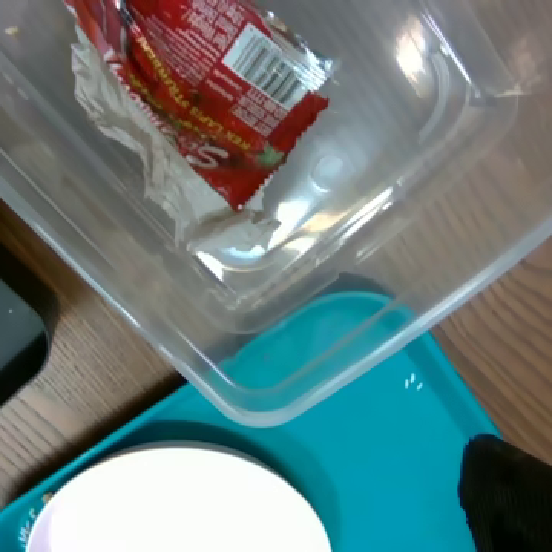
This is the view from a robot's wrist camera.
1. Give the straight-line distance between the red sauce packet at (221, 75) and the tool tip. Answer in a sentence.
Distance from the claw tips to the red sauce packet at (221, 75) is estimated at 14.0 centimeters.
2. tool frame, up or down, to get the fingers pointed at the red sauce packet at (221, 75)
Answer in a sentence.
For pointing at the red sauce packet at (221, 75), the required vertical shift in gripper coordinates is up.
